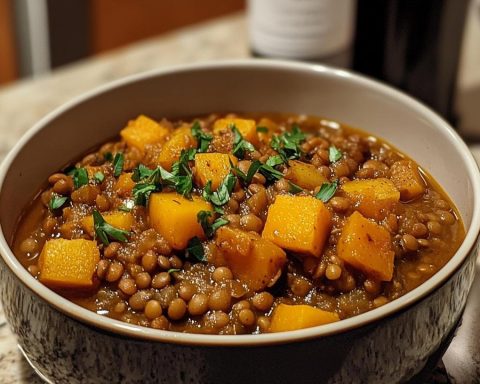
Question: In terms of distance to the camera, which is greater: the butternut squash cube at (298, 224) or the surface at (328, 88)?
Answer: It would be the surface at (328, 88).

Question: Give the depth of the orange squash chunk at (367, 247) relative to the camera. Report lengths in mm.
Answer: 393 millimetres from the camera.

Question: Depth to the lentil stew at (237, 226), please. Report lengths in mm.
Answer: 402 millimetres from the camera.

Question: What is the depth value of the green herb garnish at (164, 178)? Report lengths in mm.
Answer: That's 422 millimetres.

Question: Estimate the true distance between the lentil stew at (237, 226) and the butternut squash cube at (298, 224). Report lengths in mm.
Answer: Around 23 millimetres.

